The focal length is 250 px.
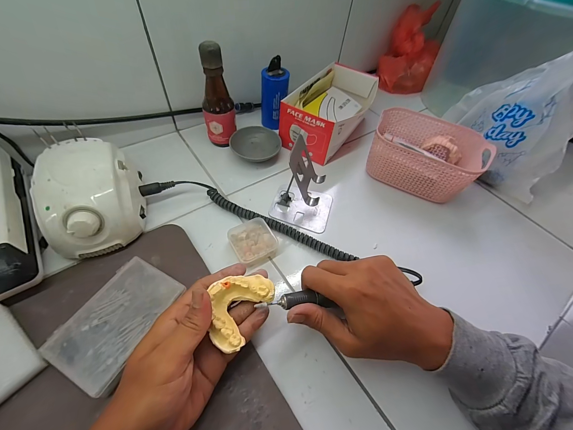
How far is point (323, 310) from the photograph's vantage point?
0.841 ft

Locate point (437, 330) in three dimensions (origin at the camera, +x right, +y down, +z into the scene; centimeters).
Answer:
(14.4, 10.9, 24.1)

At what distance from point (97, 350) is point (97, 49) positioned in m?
0.461

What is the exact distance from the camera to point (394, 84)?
0.623m

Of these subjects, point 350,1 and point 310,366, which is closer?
point 310,366

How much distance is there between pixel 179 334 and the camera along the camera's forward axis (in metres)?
0.211

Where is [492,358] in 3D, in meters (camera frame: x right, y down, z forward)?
(0.189, 0.131, 0.232)

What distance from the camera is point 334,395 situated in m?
0.260

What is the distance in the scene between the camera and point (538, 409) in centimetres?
22.2

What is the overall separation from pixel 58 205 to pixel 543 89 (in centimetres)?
60.2

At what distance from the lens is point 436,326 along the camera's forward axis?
0.794ft

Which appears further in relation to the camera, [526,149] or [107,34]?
[107,34]

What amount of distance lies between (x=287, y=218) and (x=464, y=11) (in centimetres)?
53.6

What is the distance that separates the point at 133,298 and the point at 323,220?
26.5 cm

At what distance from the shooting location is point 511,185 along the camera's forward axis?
1.374 feet

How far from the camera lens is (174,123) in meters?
0.473

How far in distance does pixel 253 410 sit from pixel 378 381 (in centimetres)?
13.2

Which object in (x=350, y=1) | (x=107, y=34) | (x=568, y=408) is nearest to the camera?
(x=568, y=408)

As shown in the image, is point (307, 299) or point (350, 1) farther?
point (350, 1)

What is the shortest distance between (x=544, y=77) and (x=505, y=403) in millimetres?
373

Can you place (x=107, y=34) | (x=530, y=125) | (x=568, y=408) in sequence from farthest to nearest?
(x=107, y=34)
(x=530, y=125)
(x=568, y=408)

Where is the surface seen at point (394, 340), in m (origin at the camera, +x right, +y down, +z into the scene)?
(0.099, 0.115, 0.233)

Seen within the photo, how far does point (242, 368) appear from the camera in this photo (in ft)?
0.868
